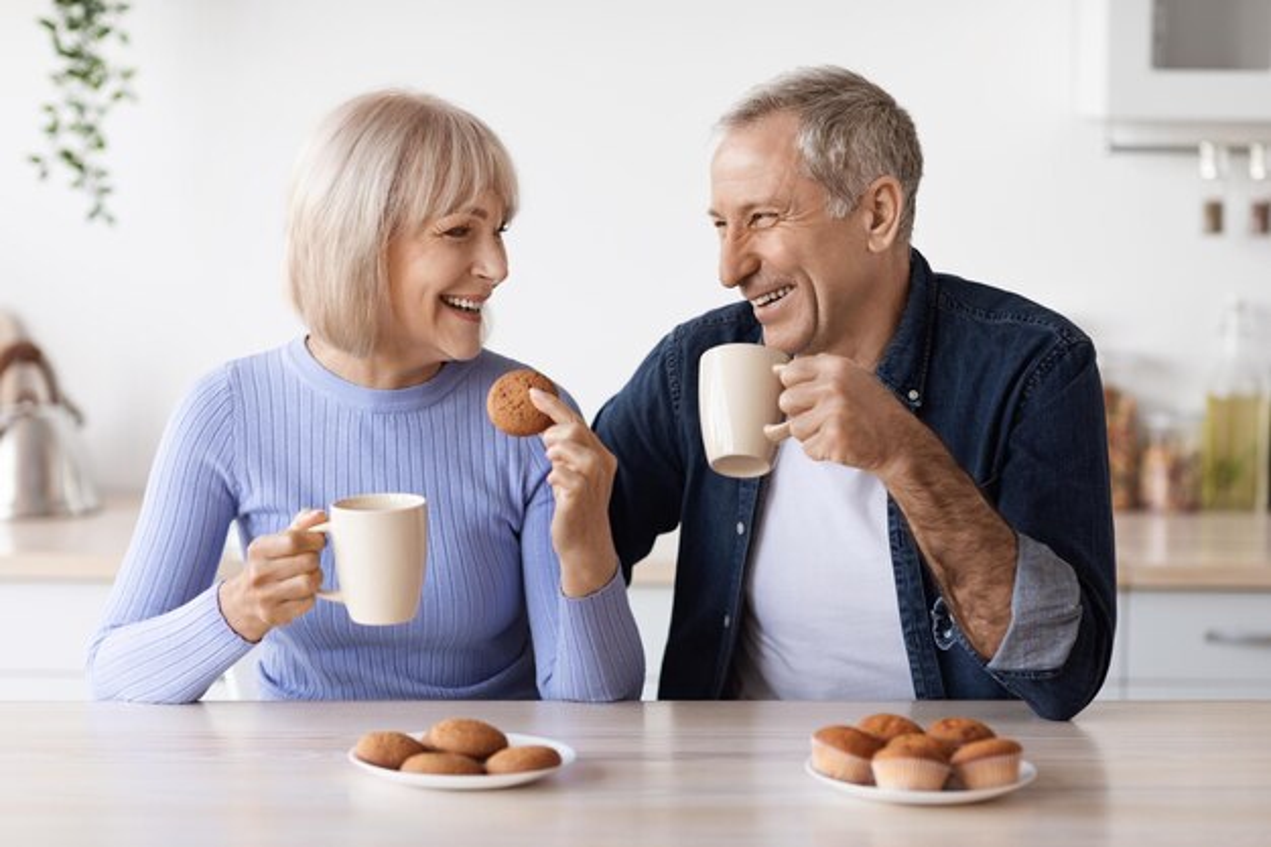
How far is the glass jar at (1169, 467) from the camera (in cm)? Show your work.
Endpoints: (1164, 410), (1164, 513)
True size ~ 19.6 cm
Size in pixels = 513 - 410 = 103 px
Focal length ~ 1720 px
Distance from the camera = focal length * true size / size in pixels = 1720 * 19.6 / 103 = 327.3 cm
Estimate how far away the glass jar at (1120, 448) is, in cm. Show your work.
Endpoints: (1115, 384), (1125, 512)
True size ~ 24.5 cm
Size in pixels = sqrt((1125 - 1115)**2 + (512 - 384)**2) = 128 px
Distance from the camera = focal length * true size / size in pixels = 1720 * 24.5 / 128 = 329.2 cm
